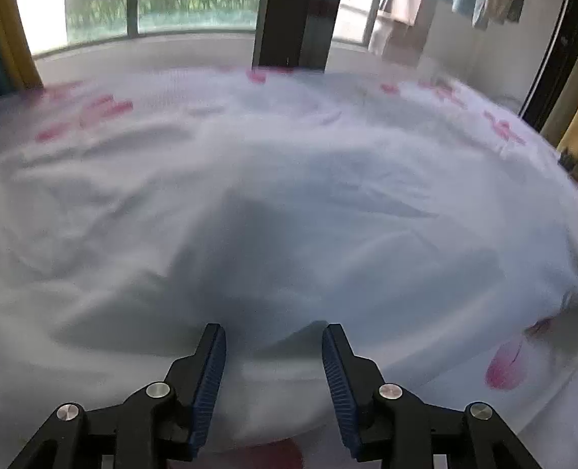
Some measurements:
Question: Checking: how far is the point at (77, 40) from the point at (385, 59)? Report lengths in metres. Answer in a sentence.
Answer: distance from the point at (77, 40) to the point at (385, 59) is roughly 1.879 metres

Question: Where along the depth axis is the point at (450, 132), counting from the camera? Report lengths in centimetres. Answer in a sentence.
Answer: The estimated depth of the point at (450, 132) from the camera is 34.8 centimetres.

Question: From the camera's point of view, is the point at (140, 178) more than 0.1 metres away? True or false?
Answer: True.

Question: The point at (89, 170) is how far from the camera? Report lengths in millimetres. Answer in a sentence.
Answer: The estimated depth of the point at (89, 170) from the camera is 172 millimetres.

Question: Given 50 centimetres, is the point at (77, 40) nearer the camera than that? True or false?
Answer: False.

